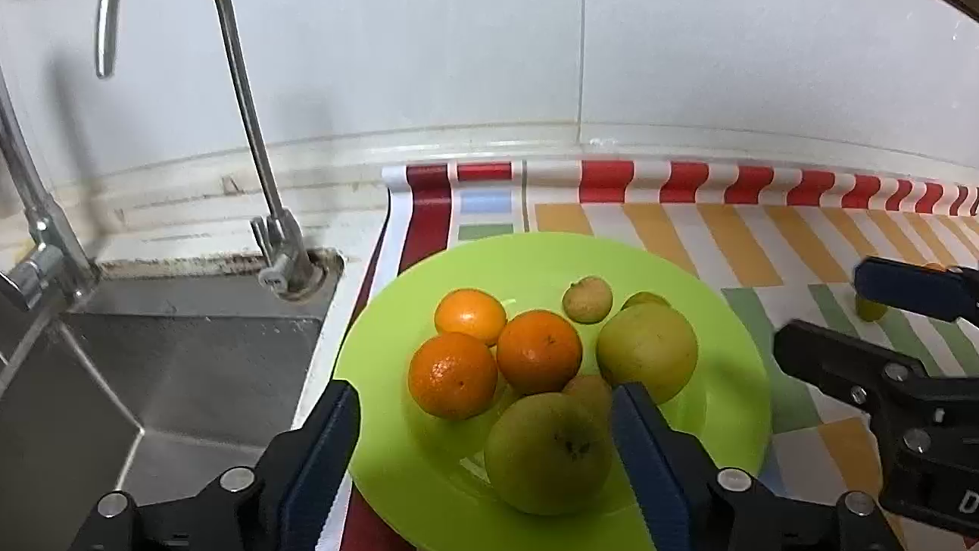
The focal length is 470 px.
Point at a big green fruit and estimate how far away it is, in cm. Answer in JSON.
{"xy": [547, 453], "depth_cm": 15.5}
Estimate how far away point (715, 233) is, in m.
0.34
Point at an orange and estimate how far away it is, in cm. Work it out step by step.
Position in the image: (450, 377)
Edges: (410, 365), (496, 385)
Span in pixels = sqrt((496 - 410)**2 + (385 - 365)**2) = 88 px
True span ~ 4.0 cm
Depth = focal length * true span / span in pixels = 470 * 4.0 / 88 = 21.4 cm
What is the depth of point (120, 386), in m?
0.38
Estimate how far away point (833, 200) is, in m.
0.36
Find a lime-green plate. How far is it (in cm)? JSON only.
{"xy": [416, 467], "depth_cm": 18.6}
